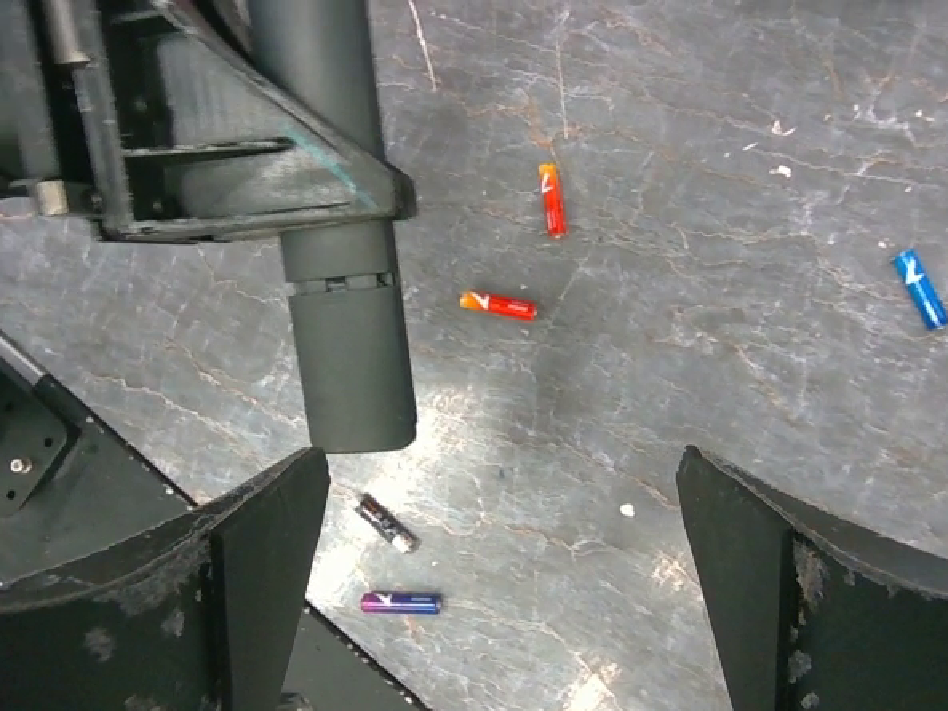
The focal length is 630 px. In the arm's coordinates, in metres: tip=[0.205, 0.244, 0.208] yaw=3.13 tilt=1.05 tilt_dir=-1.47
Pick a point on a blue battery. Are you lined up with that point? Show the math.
Blue battery: at (907, 262)
Spot straight below the gripper: (566, 474)
Offset right in the image: about 0.177 m
Offset up in the image: about 0.104 m
Image right, in the arm's axes = (cos(yaw), sin(yaw)) = (cos(3.13), sin(3.13)) = (-1.000, 0.012)
Image up, in the arm's axes = (-sin(yaw), cos(yaw)) = (-0.012, -1.000)
Move = offset right * image right + offset up * image up = 0.177 * (-1.000, 0.012) + 0.104 * (-0.012, -1.000) = (-0.178, -0.102) m
Goal = tip + move = (0.205, 0.244) + (-0.178, -0.102) = (0.027, 0.142) m
Length of the move = sqrt((-0.178)^2 + (-0.102)^2) = 0.205 m
Lined up (within 0.02 m)? 0.205 >= 0.02, so no
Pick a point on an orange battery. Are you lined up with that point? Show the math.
Orange battery: at (549, 171)
Spot straight below the gripper: (566, 474)
Offset right in the image: about -0.005 m
Offset up in the image: about 0.170 m
Image right, in the arm's axes = (cos(yaw), sin(yaw)) = (cos(3.13), sin(3.13)) = (-1.000, 0.012)
Image up, in the arm's axes = (-sin(yaw), cos(yaw)) = (-0.012, -1.000)
Move = offset right * image right + offset up * image up = -0.005 * (-1.000, 0.012) + 0.170 * (-0.012, -1.000) = (0.003, -0.170) m
Goal = tip + move = (0.205, 0.244) + (0.003, -0.170) = (0.208, 0.074) m
Length of the move = sqrt(0.003^2 + (-0.170)^2) = 0.170 m
Lined up (within 0.02 m)? 0.170 >= 0.02, so no
